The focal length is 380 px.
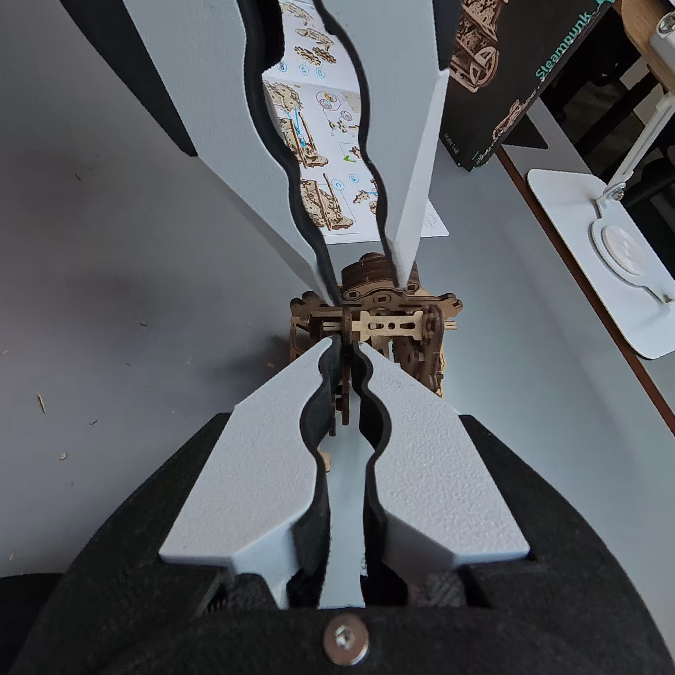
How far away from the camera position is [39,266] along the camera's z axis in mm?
179

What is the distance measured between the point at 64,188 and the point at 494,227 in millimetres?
305

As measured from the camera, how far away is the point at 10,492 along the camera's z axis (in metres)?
0.14

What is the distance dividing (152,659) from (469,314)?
0.868ft

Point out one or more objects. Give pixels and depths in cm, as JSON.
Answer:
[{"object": "pale axle", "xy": [389, 326], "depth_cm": 15.2}, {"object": "dark model box", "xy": [513, 65], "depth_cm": 30.3}, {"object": "instruction sheet", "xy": [330, 129], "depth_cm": 30.9}, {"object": "white document stand", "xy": [605, 268], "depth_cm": 38.0}, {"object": "thin dark wheel", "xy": [346, 319], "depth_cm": 14.2}]

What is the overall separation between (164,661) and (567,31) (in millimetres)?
376

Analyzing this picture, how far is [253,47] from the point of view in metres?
0.10

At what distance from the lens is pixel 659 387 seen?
326 mm

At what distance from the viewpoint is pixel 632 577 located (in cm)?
21.6

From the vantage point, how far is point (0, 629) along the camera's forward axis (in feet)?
0.34

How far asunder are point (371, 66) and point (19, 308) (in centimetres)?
16.5

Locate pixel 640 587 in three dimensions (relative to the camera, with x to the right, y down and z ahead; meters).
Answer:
(0.189, 0.156, 0.215)

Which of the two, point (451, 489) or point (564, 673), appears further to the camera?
point (451, 489)

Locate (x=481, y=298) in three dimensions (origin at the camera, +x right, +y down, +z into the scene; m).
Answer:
(0.111, -0.027, 0.288)

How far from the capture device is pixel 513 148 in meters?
0.43

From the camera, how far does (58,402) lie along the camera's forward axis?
0.508ft
